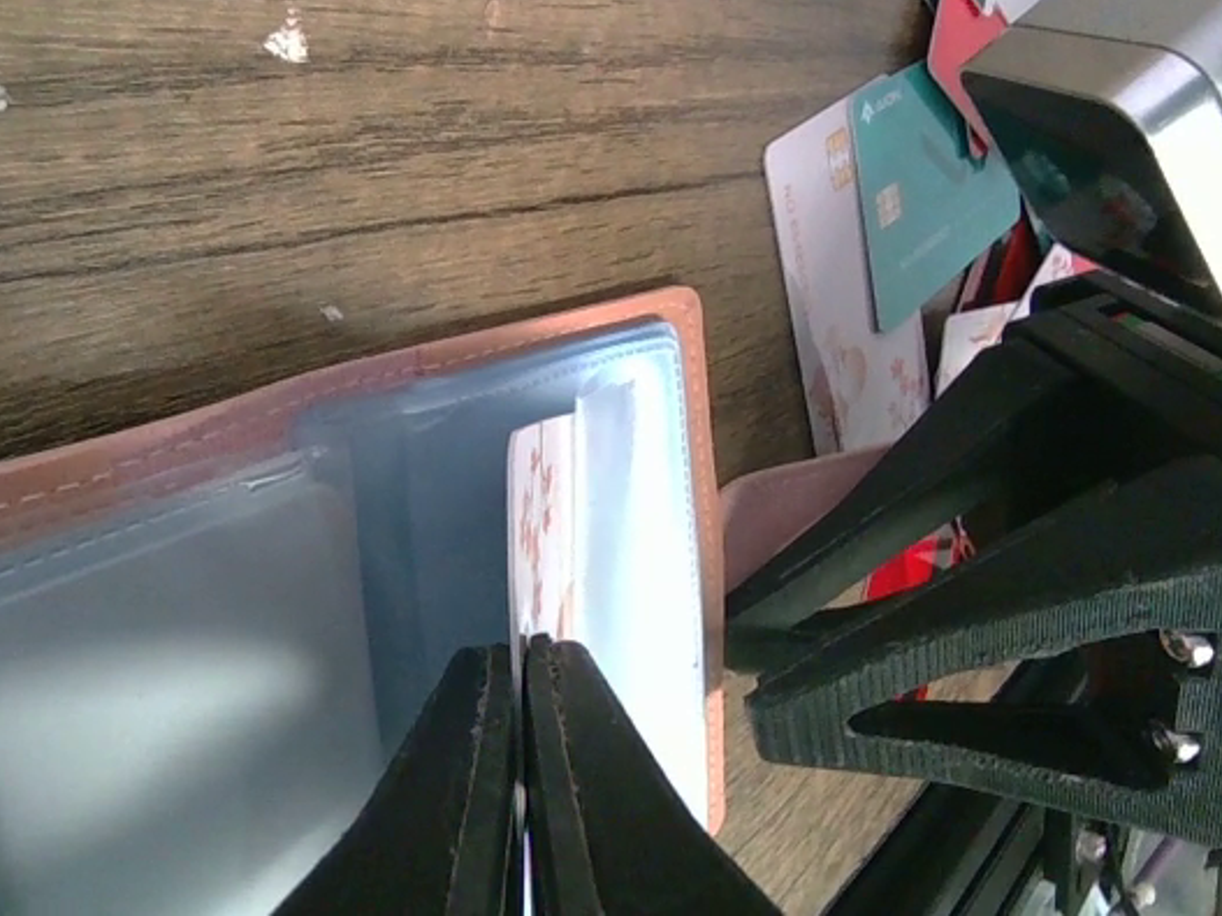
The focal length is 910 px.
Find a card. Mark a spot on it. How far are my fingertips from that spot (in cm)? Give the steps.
Where the fingertips would meet: at (520, 698), depth ≈ 9.5 cm
Card: at (935, 207), depth ≈ 21.6 cm
Ahead = object depth - fingertip depth = 21.6 - 9.5 = 12.1 cm
Right of the fingertips ≈ 10.0 cm
Down from the fingertips ≈ -7.3 cm
Distance = √(ahead² + right² + down²) = √(12.1² + 10.0² + (-7.3)²) = 17.3 cm
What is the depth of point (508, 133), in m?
0.124
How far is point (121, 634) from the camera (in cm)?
8.8
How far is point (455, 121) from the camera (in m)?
0.118
